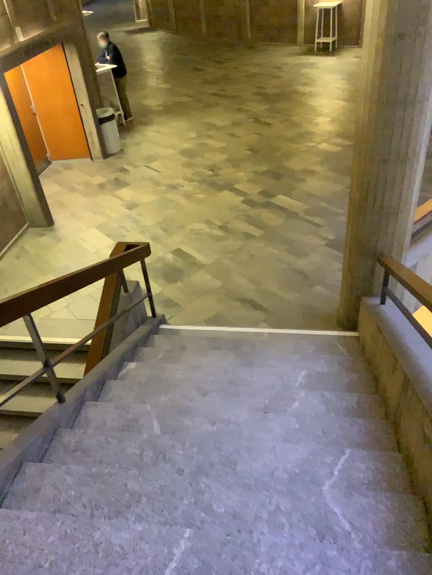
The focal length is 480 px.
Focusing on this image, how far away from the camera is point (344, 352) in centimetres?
403

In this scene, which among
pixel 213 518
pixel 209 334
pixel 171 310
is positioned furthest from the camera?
pixel 171 310

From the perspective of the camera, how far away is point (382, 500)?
2.16m

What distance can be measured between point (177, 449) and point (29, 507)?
78cm

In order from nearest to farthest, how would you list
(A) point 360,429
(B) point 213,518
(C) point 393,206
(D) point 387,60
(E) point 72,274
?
(B) point 213,518 < (A) point 360,429 < (E) point 72,274 < (D) point 387,60 < (C) point 393,206

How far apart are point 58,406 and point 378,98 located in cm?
299

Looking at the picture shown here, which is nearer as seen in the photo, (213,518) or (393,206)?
(213,518)

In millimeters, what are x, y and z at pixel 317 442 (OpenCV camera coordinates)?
(563, 888, 2629)

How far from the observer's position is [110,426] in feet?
9.31

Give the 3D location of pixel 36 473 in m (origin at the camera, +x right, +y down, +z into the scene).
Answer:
(-0.90, 0.97, 2.39)

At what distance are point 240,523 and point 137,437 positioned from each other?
90 centimetres

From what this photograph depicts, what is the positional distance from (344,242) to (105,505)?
115 inches

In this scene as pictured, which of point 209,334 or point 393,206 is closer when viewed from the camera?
point 393,206

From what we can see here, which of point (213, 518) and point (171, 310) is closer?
point (213, 518)

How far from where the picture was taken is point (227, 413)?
300 cm

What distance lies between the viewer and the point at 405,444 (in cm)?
251

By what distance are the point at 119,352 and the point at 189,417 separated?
1.17 meters

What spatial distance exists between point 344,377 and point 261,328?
128cm

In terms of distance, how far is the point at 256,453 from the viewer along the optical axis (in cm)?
254

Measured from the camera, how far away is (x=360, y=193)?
150 inches

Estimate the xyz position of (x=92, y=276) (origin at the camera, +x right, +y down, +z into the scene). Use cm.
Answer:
(-81, -3, 317)

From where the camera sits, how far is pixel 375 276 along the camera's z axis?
4.09 m

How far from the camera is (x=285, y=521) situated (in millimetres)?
2023
